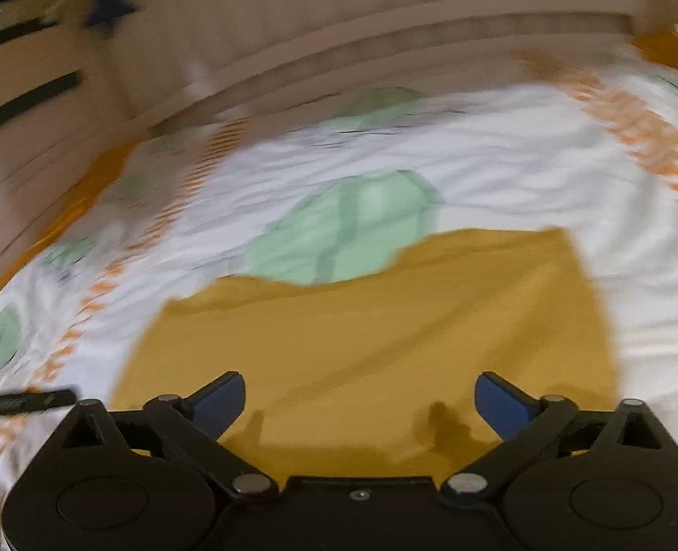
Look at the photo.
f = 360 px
For the spot at (651, 144) and the spot at (675, 319), how much farther from the camera is the first? -> roughly 156 millimeters
Between the spot at (260, 536) and the spot at (348, 76), which is at greater depth? -> the spot at (348, 76)
Depth order question: does the spot at (404, 273) come after the spot at (187, 74) going away from the camera? -> nope
Estimate how far from the lens the spot at (543, 531) is. -> roughly 38 millimeters
